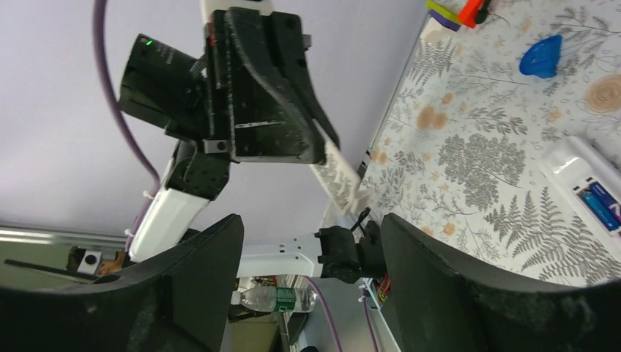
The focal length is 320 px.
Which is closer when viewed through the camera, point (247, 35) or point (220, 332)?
point (220, 332)

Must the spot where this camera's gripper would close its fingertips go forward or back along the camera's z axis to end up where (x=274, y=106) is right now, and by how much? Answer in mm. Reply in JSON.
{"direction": "forward", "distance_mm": 43}

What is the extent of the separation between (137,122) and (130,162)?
0.329 ft

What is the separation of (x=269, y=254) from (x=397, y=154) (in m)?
0.322

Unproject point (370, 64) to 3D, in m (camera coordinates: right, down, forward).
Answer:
(0.131, -0.267, 0.732)

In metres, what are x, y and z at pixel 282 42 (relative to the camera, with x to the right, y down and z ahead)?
(-0.021, -0.091, 0.211)

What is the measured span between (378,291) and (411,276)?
55.6 centimetres

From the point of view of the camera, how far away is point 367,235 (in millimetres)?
669

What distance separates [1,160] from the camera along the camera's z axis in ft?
2.155

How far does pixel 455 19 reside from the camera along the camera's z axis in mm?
524

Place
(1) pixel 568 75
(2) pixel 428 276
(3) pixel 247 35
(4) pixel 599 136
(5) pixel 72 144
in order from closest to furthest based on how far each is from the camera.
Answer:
(2) pixel 428 276, (3) pixel 247 35, (4) pixel 599 136, (1) pixel 568 75, (5) pixel 72 144

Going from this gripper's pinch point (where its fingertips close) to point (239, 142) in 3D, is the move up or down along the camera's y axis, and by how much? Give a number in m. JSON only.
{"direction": "up", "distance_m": 0.043}

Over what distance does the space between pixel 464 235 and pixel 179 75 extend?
0.418 meters

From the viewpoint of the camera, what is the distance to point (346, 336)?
0.692 metres

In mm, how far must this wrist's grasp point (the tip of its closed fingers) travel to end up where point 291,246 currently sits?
398

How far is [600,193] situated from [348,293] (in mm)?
522

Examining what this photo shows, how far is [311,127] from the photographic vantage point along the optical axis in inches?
6.48

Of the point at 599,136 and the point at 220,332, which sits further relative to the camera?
the point at 599,136

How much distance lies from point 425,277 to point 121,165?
0.788 m

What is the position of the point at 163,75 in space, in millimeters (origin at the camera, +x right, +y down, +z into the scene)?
(-124, -86, 261)

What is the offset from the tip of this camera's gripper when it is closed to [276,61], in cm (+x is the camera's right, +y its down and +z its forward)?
(-2.4, -9.6, 5.8)

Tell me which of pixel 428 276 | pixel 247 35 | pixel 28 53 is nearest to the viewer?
pixel 428 276

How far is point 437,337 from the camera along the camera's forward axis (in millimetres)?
80

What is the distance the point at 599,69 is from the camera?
0.332 metres

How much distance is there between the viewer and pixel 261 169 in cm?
79.8

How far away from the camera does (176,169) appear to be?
33.2cm

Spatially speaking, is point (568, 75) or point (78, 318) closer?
point (78, 318)
